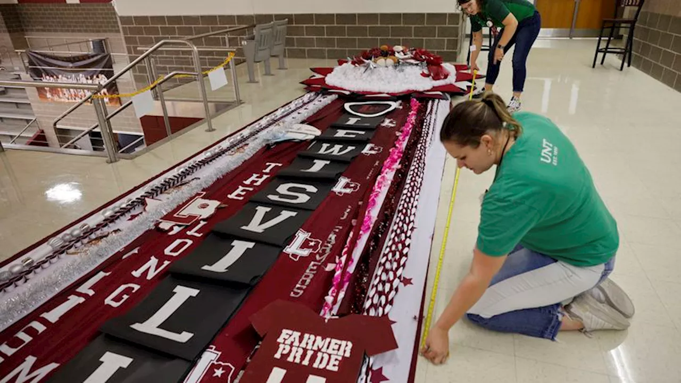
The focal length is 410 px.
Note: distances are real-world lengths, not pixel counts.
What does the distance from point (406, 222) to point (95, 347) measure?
1601 millimetres

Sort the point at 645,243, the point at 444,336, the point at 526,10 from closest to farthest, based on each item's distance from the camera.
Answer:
the point at 444,336
the point at 645,243
the point at 526,10

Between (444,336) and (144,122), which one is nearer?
(444,336)

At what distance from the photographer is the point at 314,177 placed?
2818 millimetres

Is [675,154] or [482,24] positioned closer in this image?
[675,154]

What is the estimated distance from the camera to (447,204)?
2658mm

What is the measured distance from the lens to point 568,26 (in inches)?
369

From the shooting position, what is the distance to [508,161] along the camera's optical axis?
1.28m

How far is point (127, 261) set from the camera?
213cm

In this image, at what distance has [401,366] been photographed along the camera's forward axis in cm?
151

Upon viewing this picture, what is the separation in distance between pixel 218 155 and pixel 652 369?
9.73ft

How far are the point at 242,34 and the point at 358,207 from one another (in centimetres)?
680

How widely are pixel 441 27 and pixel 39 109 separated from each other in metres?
9.95

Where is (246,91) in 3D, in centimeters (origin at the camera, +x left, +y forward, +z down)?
(131, 565, -138)

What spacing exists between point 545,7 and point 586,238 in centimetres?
982

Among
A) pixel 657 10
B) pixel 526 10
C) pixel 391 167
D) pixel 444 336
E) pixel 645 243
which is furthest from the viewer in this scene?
pixel 657 10

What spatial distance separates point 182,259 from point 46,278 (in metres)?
0.63

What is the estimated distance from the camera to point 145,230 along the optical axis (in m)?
2.40

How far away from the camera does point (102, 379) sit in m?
1.47

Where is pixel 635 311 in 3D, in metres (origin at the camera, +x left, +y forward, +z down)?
(-1.27, 1.76, 0.52)

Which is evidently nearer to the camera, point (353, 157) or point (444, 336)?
point (444, 336)

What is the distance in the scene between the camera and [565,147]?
4.57ft

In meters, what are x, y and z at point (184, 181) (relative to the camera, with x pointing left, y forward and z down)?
(1.11, 2.92, -0.07)
